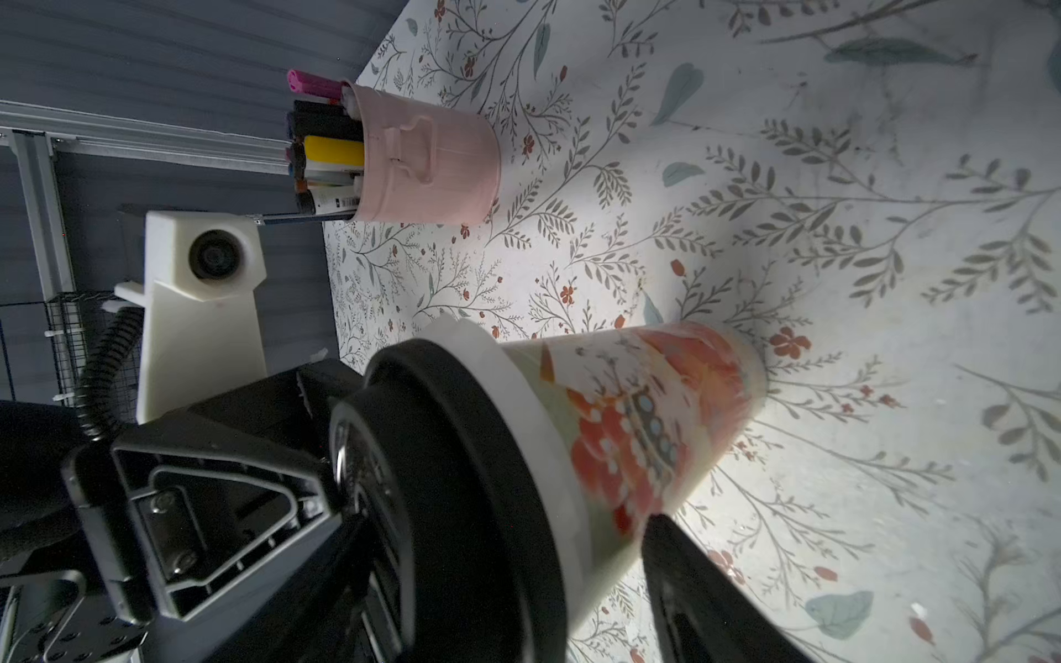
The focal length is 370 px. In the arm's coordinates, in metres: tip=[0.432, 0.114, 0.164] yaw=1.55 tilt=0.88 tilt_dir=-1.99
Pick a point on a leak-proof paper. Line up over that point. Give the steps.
Leak-proof paper: at (515, 389)
Going straight down, the gripper lands at: (737, 396)
Offset right in the picture: about 0.004 m
Offset up in the picture: about 0.038 m
Picture right, in the arm's axes = (cos(yaw), sin(yaw)) = (cos(1.55), sin(1.55)) = (0.021, 1.000)
Picture up, in the arm's axes = (-sin(yaw), cos(yaw)) = (-1.000, 0.021)
Move = offset right * picture right + offset up * picture up = 0.004 * (0.021, 1.000) + 0.038 * (-1.000, 0.021) = (-0.038, 0.005) m
Goal = tip + move = (0.432, 0.114) + (-0.038, 0.005) = (0.394, 0.119) m
Length of the move = sqrt((-0.038)^2 + 0.005^2) = 0.038 m
Lined up before the move (within 0.02 m)? 0.038 >= 0.02, so no
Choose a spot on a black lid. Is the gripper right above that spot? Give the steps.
Black lid: at (460, 489)
Going straight down, the gripper lands at: (737, 396)
Offset right in the picture: about 0.007 m (measured in the arm's xy plane; from this camera angle, the point appears left of the landing spot)
Offset up in the picture: about 0.023 m (measured in the arm's xy plane; from this camera angle, the point appears below the landing spot)
Picture right, in the arm's axes = (cos(yaw), sin(yaw)) = (cos(1.55), sin(1.55)) = (0.021, 1.000)
Picture up, in the arm's axes = (-sin(yaw), cos(yaw)) = (-1.000, 0.021)
Move = offset right * picture right + offset up * picture up = 0.007 * (0.021, 1.000) + 0.023 * (-1.000, 0.021) = (-0.023, 0.007) m
Goal = tip + move = (0.432, 0.114) + (-0.023, 0.007) = (0.409, 0.121) m
Length of the move = sqrt((-0.023)^2 + 0.007^2) = 0.024 m
Lined up (within 0.02 m)? 0.024 >= 0.02, so no
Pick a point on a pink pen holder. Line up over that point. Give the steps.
Pink pen holder: at (426, 166)
Going straight down, the gripper lands at: (737, 396)
Offset right in the picture: about -0.199 m
Offset up in the picture: about 0.130 m
Picture right, in the arm's axes = (cos(yaw), sin(yaw)) = (cos(1.55), sin(1.55)) = (0.021, 1.000)
Picture up, in the arm's axes = (-sin(yaw), cos(yaw)) = (-1.000, 0.021)
Move = offset right * picture right + offset up * picture up = -0.199 * (0.021, 1.000) + 0.130 * (-1.000, 0.021) = (-0.134, -0.196) m
Goal = tip + move = (0.432, 0.114) + (-0.134, -0.196) = (0.298, -0.082) m
Length of the move = sqrt((-0.134)^2 + (-0.196)^2) = 0.237 m
Lined up before the move (within 0.02 m)? 0.237 >= 0.02, so no
